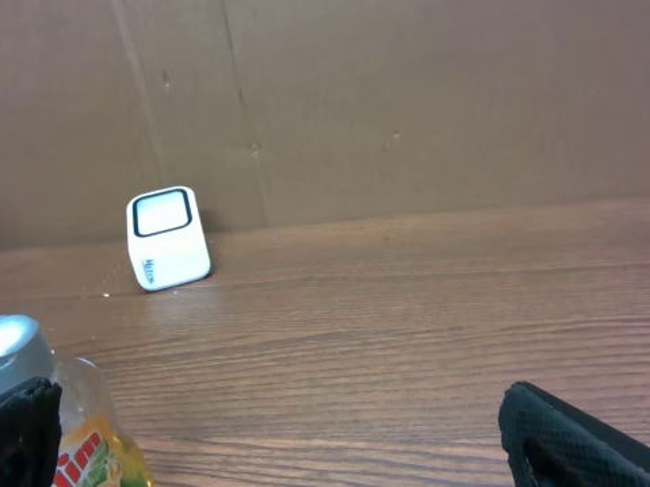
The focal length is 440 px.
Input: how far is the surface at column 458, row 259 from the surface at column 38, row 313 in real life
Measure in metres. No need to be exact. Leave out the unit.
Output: 0.50
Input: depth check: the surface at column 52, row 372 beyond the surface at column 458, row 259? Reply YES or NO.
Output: NO
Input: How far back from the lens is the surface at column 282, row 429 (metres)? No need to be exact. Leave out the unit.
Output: 0.32
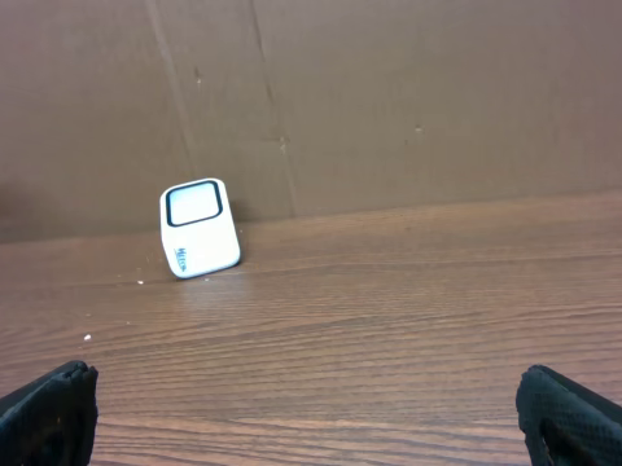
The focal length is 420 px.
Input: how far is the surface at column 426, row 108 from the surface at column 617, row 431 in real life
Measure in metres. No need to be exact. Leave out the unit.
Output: 0.54
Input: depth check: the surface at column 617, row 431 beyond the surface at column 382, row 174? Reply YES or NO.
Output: NO
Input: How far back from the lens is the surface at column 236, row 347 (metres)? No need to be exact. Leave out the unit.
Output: 0.40
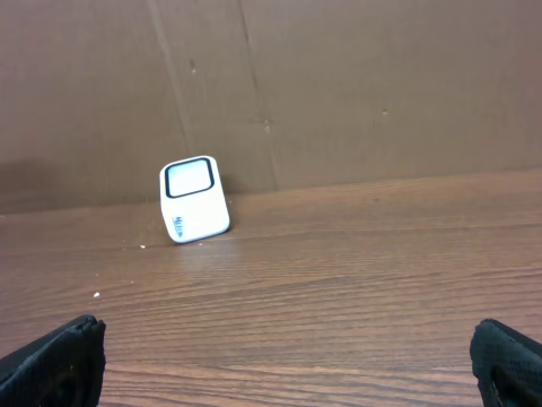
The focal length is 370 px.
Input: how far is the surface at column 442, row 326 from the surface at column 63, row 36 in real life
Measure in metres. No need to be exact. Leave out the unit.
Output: 0.70
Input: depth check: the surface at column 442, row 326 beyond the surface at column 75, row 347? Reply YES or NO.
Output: YES
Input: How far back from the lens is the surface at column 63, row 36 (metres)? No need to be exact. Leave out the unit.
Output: 0.63
